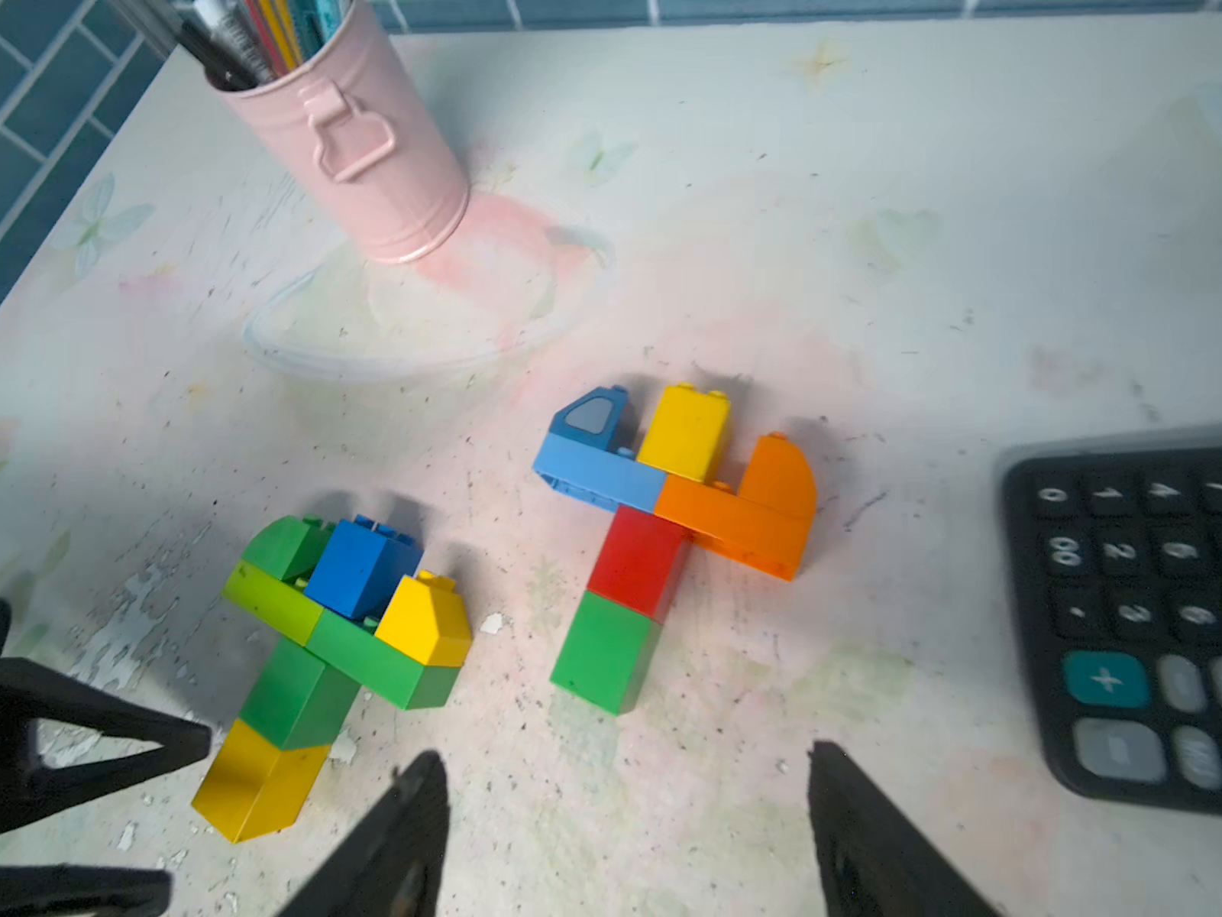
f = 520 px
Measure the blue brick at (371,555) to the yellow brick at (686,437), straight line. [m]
0.165 m
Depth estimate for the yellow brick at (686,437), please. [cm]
24.1 cm
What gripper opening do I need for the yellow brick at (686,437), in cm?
3.6 cm
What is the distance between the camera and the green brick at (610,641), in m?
0.218 m
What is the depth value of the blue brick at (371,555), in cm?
25.7 cm
